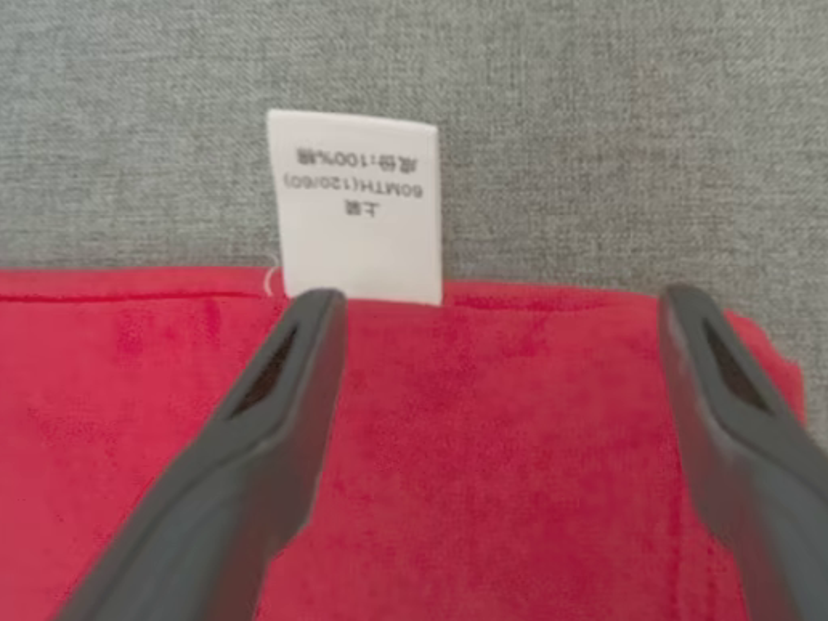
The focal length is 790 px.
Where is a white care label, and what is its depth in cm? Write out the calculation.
Pixel: (353, 161)
Endpoints: (278, 208), (439, 204)
Span in the image = √((439 − 278)² + (208 − 204)²) = 161 px
Real span ≈ 2.4 cm
Depth = focal length × real span ÷ span in the image = 790 × 2.4 ÷ 161 = 11.8 cm
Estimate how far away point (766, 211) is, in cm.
13.5
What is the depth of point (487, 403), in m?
0.13
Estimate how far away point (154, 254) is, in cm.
14.1
